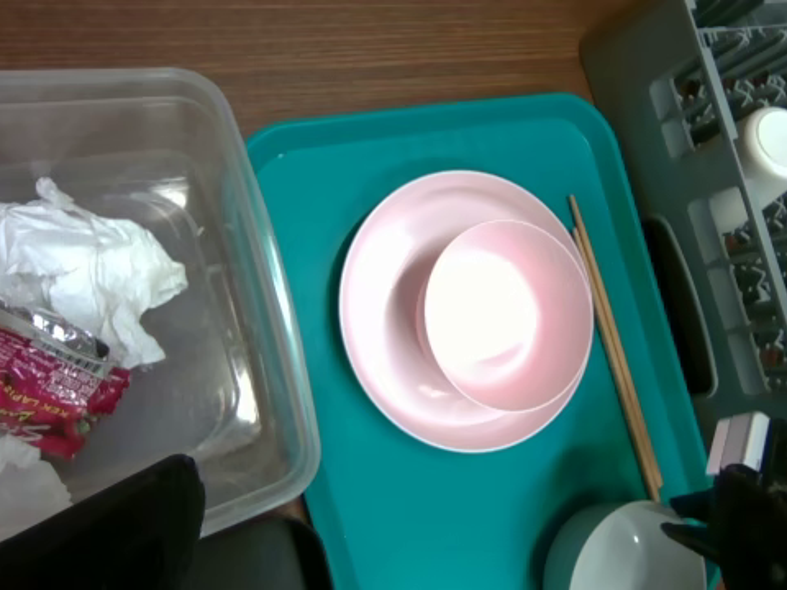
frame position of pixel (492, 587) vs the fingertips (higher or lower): Lower.
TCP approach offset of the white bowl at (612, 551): 19.7 centimetres.
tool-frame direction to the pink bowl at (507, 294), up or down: Down.
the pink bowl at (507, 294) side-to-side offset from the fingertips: Right by 3.4 centimetres.
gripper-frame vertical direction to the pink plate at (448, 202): Down.
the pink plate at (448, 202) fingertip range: 28.5 centimetres.
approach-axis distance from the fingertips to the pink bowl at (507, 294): 27.0 centimetres.
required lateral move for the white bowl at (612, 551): Right.
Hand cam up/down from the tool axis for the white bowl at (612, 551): Down.
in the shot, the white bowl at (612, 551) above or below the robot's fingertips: Below.
